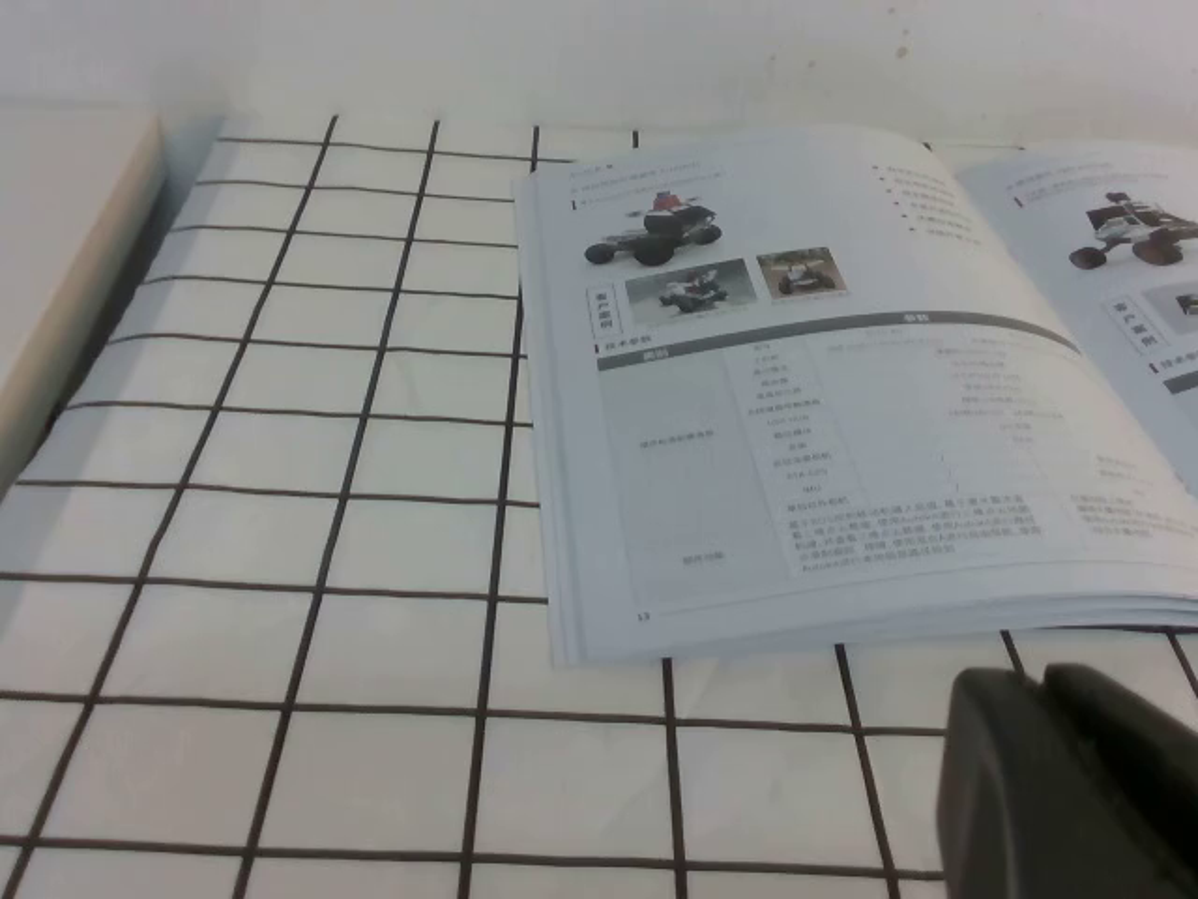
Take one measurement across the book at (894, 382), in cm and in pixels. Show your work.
Physical size ≈ 20.1 cm
Opposite edges: (535, 406), (1097, 370)
Apparent size = √((1097 − 535)² + (406 − 370)²) = 563 px
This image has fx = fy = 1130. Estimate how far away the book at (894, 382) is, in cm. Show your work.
Distance from the camera = focal length × physical size / apparent size = 1130 × 20.1 / 563 = 40.3 cm
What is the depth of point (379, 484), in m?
0.35
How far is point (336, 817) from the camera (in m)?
0.26
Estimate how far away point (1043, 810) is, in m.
0.08
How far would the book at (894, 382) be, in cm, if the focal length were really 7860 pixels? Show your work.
Distance from the camera = focal length × physical size / apparent size = 7860 × 20.1 / 563 = 280.6 cm
